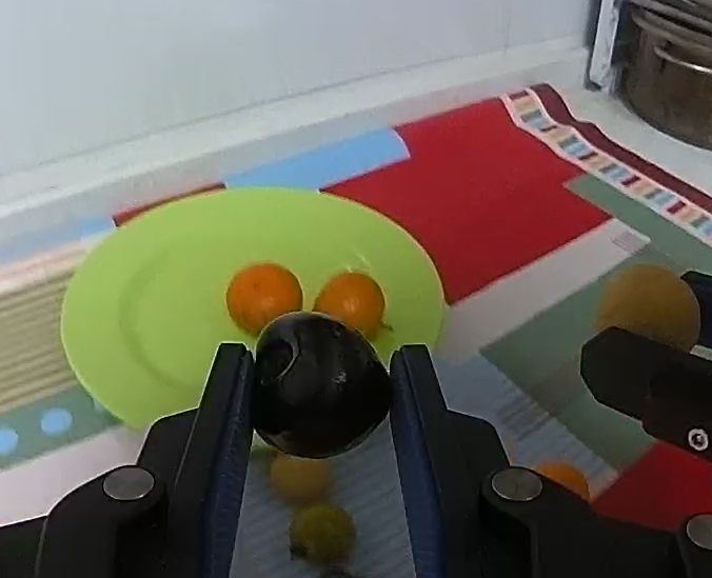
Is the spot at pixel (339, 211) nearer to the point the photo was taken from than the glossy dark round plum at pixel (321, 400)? Nope
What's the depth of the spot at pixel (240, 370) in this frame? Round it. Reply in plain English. The spot at pixel (240, 370) sits 5 in from the camera.
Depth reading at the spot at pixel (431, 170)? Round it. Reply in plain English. The distance from the camera to the spot at pixel (431, 170) is 20 in.
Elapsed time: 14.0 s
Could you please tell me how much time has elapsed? The elapsed time is 14.0 seconds.
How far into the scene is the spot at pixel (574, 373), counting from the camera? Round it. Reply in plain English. The spot at pixel (574, 373) sits 14 in from the camera.
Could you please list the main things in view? Gripper, dark round fruit, plate, orange fruits, patterned cloth, metal pot
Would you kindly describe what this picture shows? A black gripper holds a glossy dark round object above a colourful patterned cloth, with two orange fruits on a green plate behind it and other round fruits nearby.
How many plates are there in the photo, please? One plate
